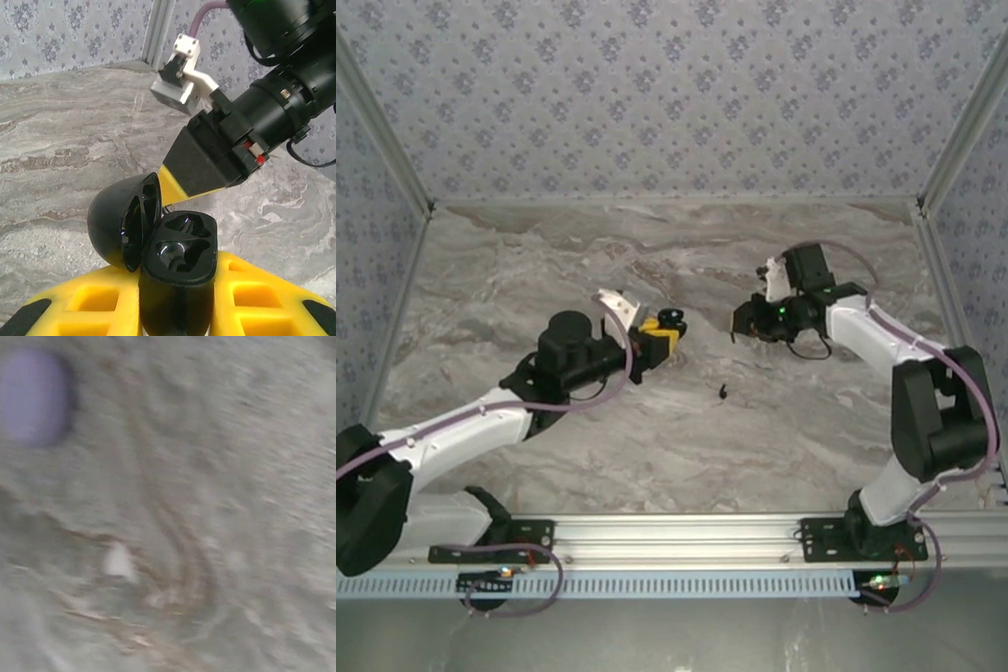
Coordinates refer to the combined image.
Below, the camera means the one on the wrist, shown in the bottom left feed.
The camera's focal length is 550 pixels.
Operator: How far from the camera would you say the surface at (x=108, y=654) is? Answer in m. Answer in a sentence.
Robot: The z-distance from the camera to the surface at (x=108, y=654) is 0.270 m.
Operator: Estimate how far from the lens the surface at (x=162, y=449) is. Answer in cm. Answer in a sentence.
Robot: The surface at (x=162, y=449) appears at a camera distance of 23.8 cm.
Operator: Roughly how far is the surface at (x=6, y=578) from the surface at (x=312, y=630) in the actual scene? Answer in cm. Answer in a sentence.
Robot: The Euclidean distance from the surface at (x=6, y=578) to the surface at (x=312, y=630) measures 20.6 cm.
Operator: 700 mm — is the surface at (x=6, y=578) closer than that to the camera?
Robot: yep
